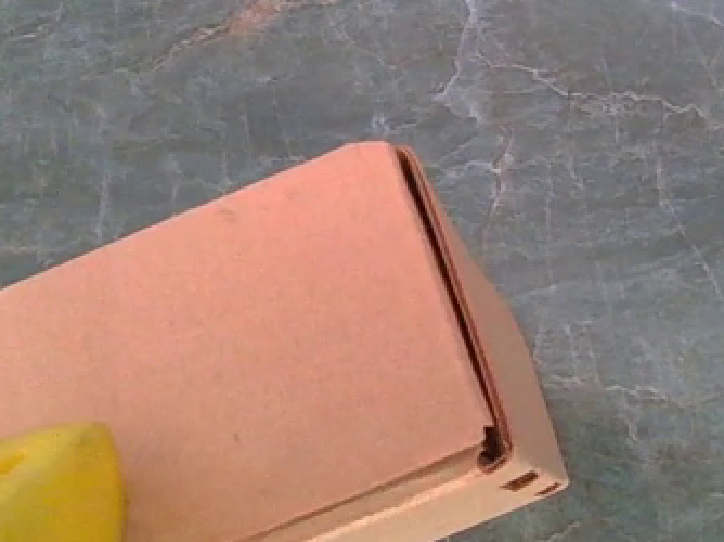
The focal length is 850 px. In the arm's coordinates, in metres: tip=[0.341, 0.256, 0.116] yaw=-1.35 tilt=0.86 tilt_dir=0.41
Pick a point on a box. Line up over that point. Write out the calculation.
Box: at (302, 363)
Going straight down, the gripper lands at: (437, 467)
Gap right in the picture ~ -0.015 m
Gap up in the picture ~ 0.012 m
Picture right, in the arm's axes = (cos(yaw), sin(yaw)) = (cos(-1.35), sin(-1.35)) = (0.219, -0.976)
Picture up, in the arm's axes = (-sin(yaw), cos(yaw)) = (0.976, 0.219)
Move = gap right * picture right + gap up * picture up = -0.015 * (0.219, -0.976) + 0.012 * (0.976, 0.219) = (0.008, 0.017) m
New position = tip + move = (0.341, 0.256) + (0.008, 0.017) = (0.349, 0.273) m
Distance to move = sqrt(0.008**2 + 0.017**2) = 0.019 m
Lined up already (within 0.02 m)? 0.019 < 0.02, so yes
